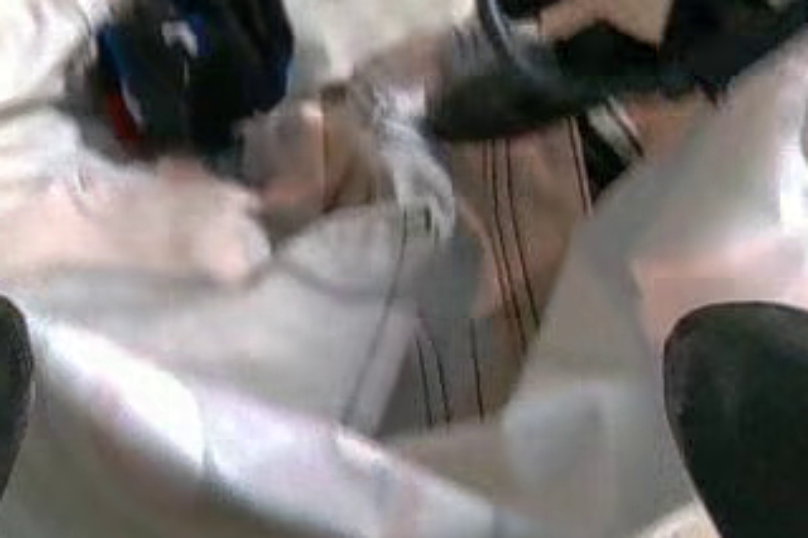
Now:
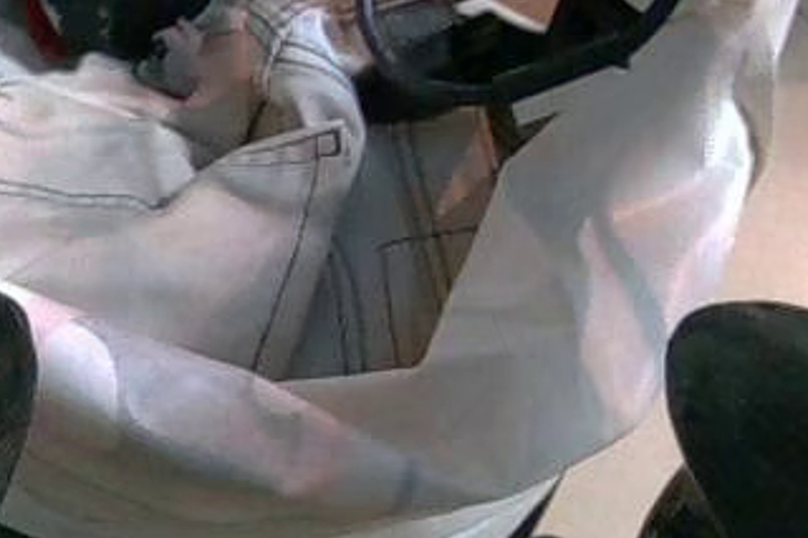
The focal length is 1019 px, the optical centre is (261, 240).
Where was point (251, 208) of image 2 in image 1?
[335, 283]
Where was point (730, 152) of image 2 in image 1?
[806, 209]
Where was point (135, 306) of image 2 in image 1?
[217, 377]
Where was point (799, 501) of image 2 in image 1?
on the gripper
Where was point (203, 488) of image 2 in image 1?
out of view
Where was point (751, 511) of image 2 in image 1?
on the gripper
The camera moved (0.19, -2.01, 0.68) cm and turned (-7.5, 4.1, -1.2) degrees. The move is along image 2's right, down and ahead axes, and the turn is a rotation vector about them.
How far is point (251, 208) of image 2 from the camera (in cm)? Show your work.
Match in image 1: (335, 283)
Lens distortion: small
With the camera's turn undone = (335, 283) rotated by (7.5, -4.1, 1.2) degrees = (262, 150)
Parallax in y = 150 - 208 = -58 px
Pixels from centre = 150 - 240 = -90 px
Depth = (focal length * move down - pixels from centre * move ahead) / parallax = (1019 * (-2.01) - (-90) * 0.68) / (-58) = (-2048.19 - (-61.2)) / (-58) = -1986.99 / (-58) = 34.3 cm
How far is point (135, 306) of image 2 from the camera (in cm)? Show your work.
Match in image 1: (217, 377)
Lens distortion: small
With the camera's turn undone = (217, 377) rotated by (7.5, -4.1, 1.2) degrees = (143, 241)
Parallax in y = 241 - 306 = -65 px
Pixels from centre = 241 - 240 = 1 px
Depth = (focal length * move down - pixels from centre * move ahead) / parallax = (1019 * (-2.01) - 1 * 0.68) / (-65) = (-2048.19 - 0.68) / (-65) = -2048.87 / (-65) = 31.5 cm
